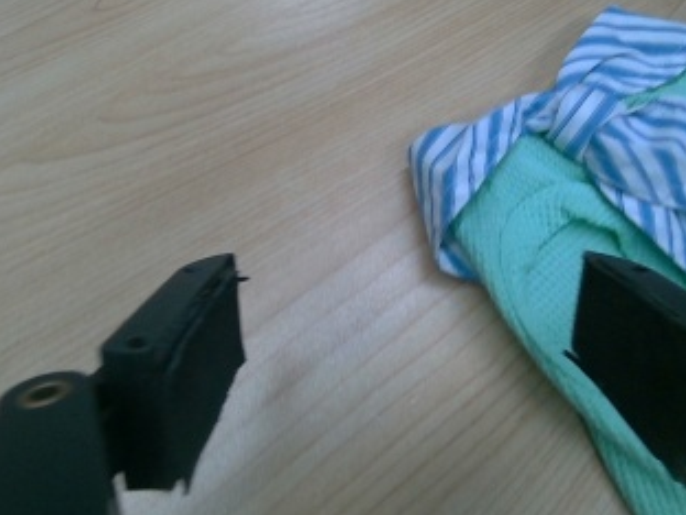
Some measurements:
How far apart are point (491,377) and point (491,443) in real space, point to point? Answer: 20 millimeters.
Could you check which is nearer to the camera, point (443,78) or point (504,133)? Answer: Point (504,133).
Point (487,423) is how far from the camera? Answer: 144 millimeters.
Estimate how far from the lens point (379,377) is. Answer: 149 millimeters.
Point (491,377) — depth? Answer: 150 millimeters.
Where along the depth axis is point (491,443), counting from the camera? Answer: 143 millimeters.
